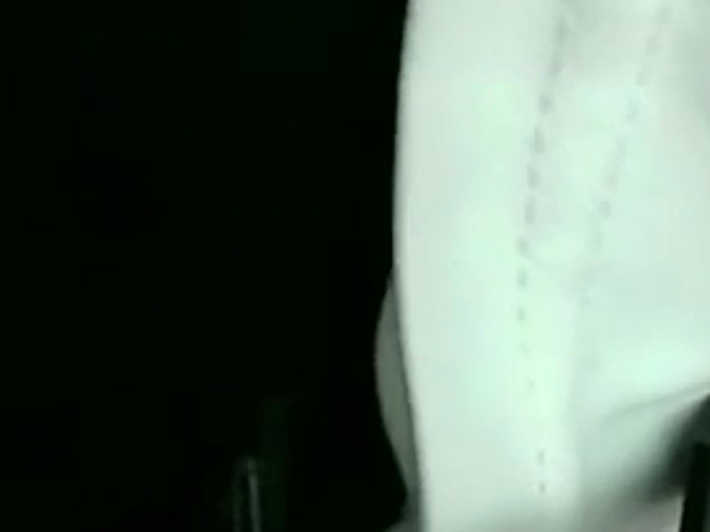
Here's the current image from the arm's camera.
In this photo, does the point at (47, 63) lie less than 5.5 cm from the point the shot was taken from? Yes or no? No
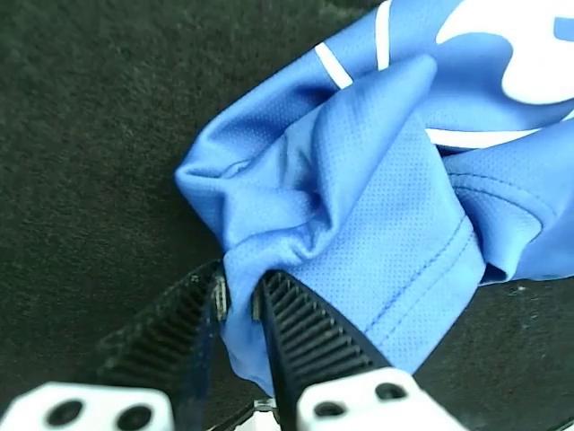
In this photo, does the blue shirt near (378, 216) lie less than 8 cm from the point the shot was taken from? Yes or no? No
